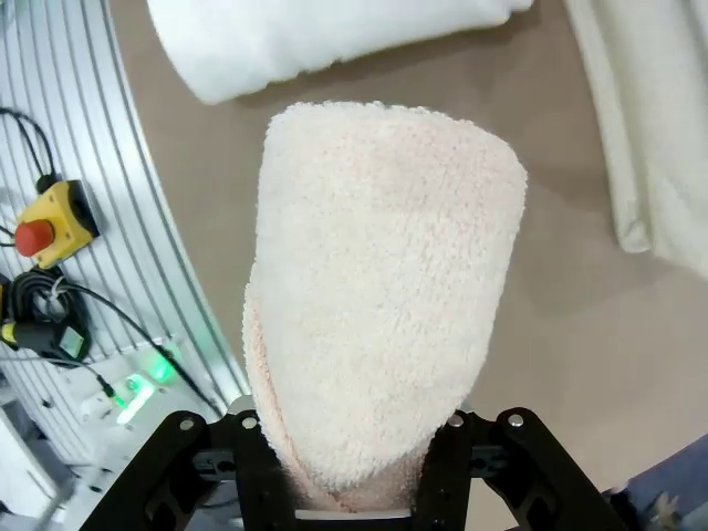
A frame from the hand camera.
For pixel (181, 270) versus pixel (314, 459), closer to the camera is pixel (314, 459).
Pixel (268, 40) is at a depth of 18 centimeters.
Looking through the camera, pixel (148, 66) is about 24 centimeters away.
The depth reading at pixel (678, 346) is 30 centimeters.
